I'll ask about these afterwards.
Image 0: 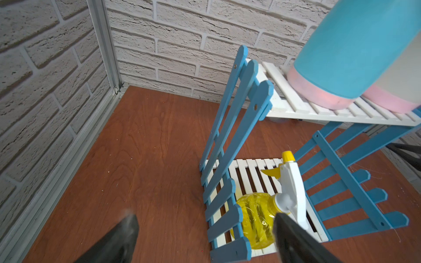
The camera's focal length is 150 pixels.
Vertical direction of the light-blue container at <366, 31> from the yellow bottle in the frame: up
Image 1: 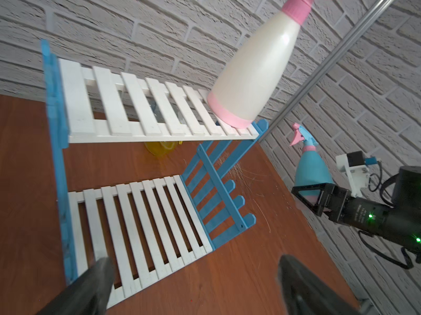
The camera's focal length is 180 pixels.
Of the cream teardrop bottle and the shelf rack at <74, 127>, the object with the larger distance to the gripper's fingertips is the cream teardrop bottle.
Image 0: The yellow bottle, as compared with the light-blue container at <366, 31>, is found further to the left in the image.
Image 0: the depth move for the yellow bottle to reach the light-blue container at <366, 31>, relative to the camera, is closer
